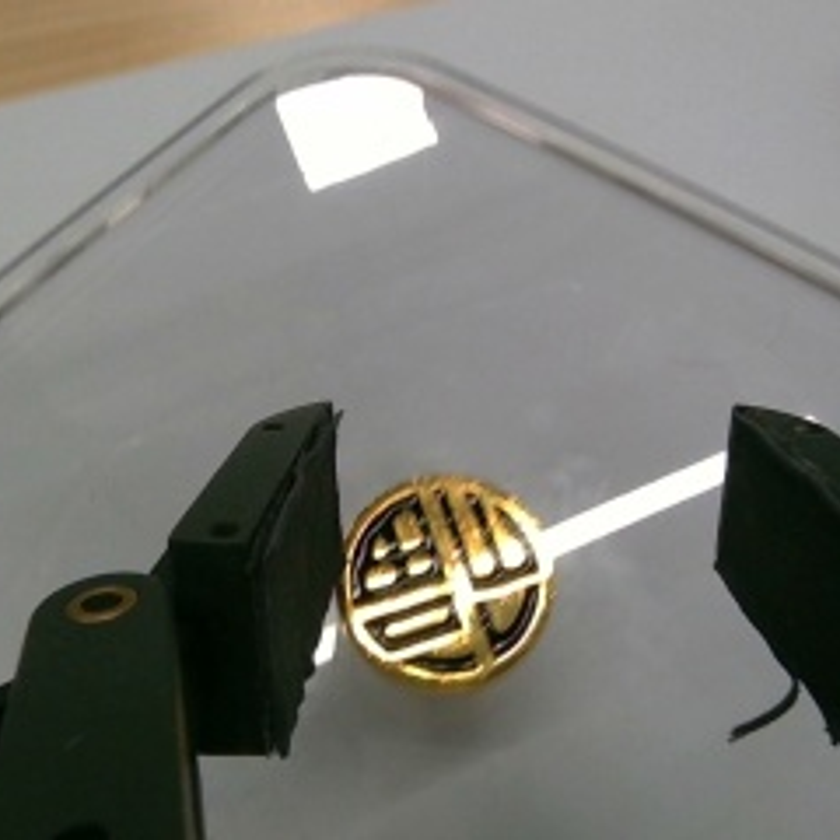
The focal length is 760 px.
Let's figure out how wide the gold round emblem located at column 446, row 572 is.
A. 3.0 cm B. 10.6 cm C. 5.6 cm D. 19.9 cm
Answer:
A
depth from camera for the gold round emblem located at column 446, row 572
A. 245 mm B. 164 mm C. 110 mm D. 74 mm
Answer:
C
